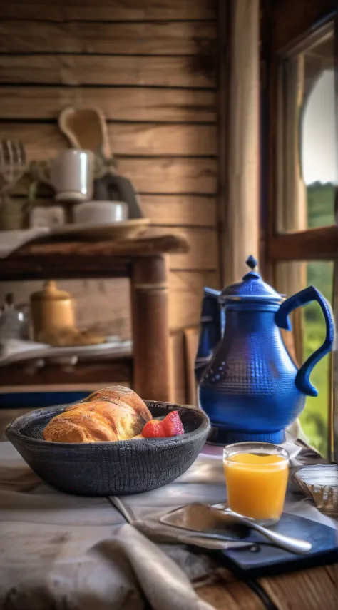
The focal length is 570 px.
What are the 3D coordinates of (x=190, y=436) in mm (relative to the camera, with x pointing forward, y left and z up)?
(635, -24, -148)

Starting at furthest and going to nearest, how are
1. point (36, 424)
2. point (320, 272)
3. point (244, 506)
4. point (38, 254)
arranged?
point (320, 272), point (38, 254), point (36, 424), point (244, 506)

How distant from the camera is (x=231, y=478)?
624mm

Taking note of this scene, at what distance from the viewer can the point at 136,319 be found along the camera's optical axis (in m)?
1.75

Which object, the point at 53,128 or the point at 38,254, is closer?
the point at 38,254

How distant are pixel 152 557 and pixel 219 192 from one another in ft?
6.74

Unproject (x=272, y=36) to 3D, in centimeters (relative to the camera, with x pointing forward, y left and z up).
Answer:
(217, -39, 103)

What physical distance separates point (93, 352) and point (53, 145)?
967 millimetres

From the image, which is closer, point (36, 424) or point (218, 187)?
point (36, 424)

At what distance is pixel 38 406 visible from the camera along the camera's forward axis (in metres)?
1.73

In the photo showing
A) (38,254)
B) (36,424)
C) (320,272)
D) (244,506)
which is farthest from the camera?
(320,272)

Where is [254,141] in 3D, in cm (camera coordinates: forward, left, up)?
(220, -33, 63)

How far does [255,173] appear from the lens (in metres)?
2.21

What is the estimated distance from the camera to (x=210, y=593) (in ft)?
1.51

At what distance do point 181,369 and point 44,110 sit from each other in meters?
1.22

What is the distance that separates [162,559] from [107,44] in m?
2.27

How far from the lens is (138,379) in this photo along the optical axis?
178 centimetres

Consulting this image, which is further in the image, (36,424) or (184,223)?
(184,223)

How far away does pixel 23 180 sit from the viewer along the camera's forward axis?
91.9 inches

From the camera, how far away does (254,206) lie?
2232 millimetres

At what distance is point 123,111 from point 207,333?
5.33ft

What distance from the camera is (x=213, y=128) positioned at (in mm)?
2396

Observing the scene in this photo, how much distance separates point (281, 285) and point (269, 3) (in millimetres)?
1071
